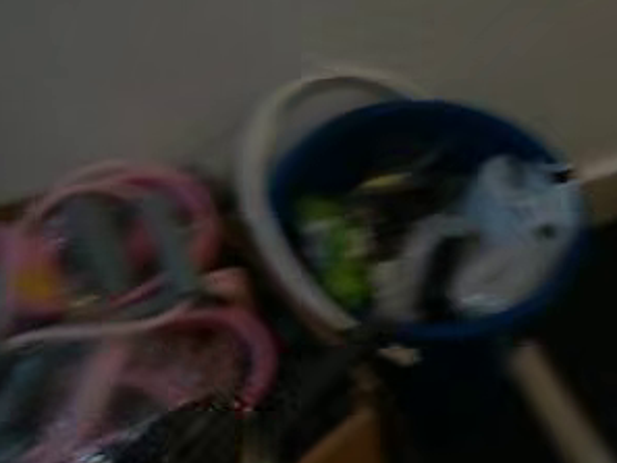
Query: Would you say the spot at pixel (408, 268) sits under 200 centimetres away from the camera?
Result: Yes
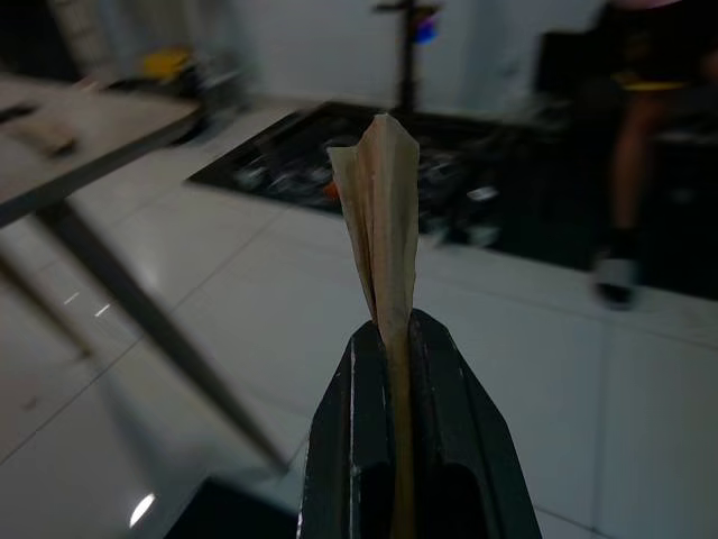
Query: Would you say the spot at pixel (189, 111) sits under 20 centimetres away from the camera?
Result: No
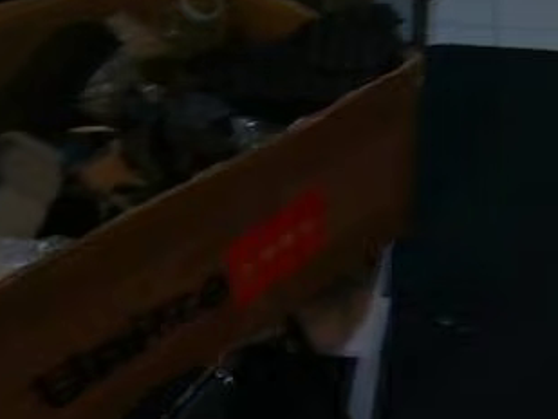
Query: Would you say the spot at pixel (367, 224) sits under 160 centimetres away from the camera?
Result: Yes
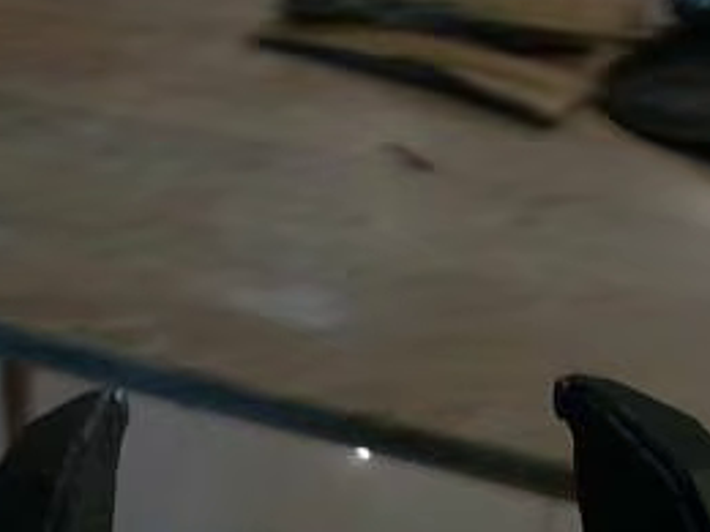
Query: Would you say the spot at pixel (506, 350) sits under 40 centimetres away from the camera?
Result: Yes
